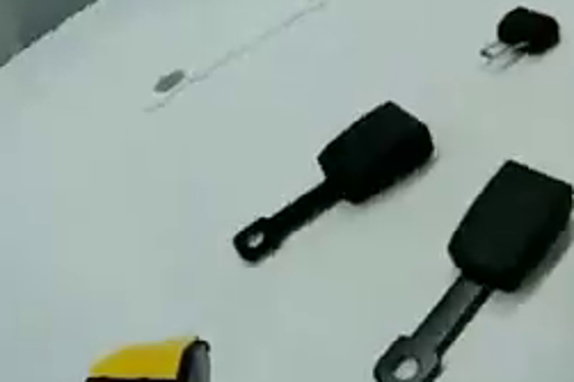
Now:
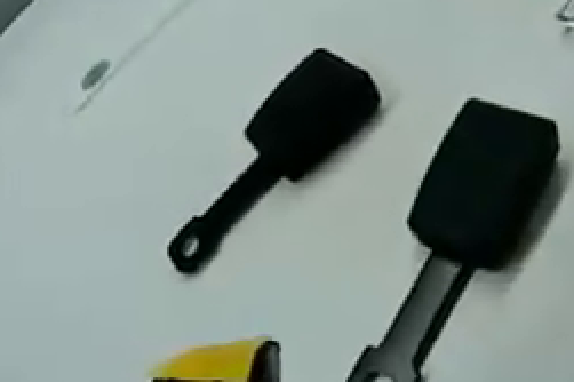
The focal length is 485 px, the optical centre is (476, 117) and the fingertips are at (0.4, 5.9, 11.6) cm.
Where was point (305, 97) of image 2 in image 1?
[373, 138]
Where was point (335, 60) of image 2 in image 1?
[401, 113]
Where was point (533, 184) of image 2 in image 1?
[549, 232]
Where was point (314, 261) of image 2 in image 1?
[364, 267]
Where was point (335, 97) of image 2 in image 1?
[397, 142]
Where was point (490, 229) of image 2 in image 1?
[512, 261]
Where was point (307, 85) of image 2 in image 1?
[376, 130]
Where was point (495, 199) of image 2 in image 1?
[518, 238]
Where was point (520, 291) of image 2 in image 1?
[528, 313]
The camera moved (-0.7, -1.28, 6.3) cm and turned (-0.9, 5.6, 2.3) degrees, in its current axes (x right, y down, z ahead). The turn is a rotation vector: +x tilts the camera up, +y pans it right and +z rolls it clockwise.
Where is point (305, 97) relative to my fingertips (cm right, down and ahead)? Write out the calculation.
Match in image 1: (373, 138)
Lens distortion: too large to triangulate
Depth by eye ~ 24.6 cm
Right of the camera ~ -9.1 cm
Down from the camera ~ -1.1 cm
From the fingertips = (right, down, depth) - fingertips = (-9.1, -1.1, 24.6) - (0.4, 5.9, 11.6) = (-9.5, -7.0, 13.0) cm
Between the fingers? no
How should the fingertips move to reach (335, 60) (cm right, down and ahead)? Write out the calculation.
Match in image 1: (401, 113)
Lens distortion: too large to triangulate
Depth by eye ~ 26.2 cm
Right of the camera ~ -7.9 cm
Down from the camera ~ -3.2 cm
From the fingertips = (right, down, depth) - fingertips = (-7.9, -3.2, 26.2) - (0.4, 5.9, 11.6) = (-8.3, -9.1, 14.6) cm
Between the fingers? no
